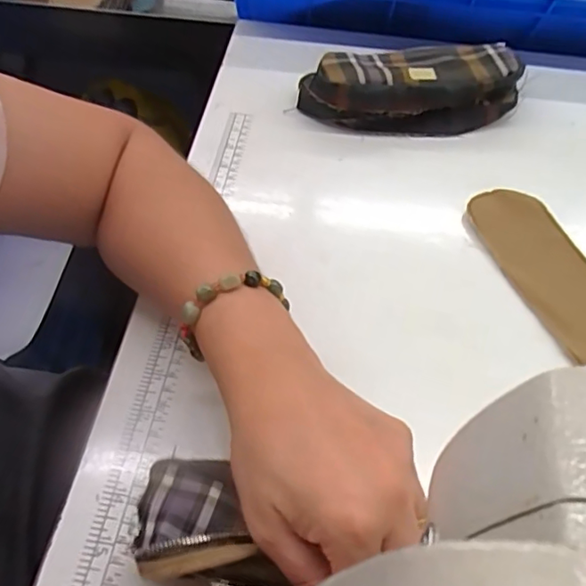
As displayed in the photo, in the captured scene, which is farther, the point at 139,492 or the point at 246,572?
the point at 139,492

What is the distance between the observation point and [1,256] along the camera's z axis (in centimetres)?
81.6

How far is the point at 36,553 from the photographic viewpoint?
38.8 centimetres

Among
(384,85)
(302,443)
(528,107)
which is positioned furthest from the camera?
(528,107)

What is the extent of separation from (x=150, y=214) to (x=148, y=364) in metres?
0.097

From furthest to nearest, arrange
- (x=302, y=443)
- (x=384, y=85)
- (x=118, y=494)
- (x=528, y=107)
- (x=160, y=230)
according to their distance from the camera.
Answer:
(x=528, y=107) > (x=384, y=85) > (x=160, y=230) > (x=118, y=494) > (x=302, y=443)

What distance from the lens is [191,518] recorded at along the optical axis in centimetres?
27.2

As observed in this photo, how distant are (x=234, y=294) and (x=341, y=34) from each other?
1.374 ft

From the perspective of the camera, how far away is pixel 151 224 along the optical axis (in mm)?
341

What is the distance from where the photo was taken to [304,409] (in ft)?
0.868

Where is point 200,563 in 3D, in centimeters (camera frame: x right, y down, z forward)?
(-4.3, 12.5, 25.6)

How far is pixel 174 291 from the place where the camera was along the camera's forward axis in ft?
1.065

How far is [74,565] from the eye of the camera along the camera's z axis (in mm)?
285

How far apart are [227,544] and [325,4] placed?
54.9 cm

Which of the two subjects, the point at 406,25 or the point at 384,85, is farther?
the point at 406,25

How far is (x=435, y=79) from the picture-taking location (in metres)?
0.497

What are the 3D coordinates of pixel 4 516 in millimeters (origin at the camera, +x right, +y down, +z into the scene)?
(-208, 161, 397)

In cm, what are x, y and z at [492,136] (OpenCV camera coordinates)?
(18.6, -14.6, 51.5)

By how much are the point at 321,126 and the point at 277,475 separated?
0.356 meters

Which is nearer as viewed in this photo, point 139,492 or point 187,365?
point 139,492

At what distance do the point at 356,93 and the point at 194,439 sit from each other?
322 millimetres

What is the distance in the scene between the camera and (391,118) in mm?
494

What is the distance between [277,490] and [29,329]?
674 millimetres
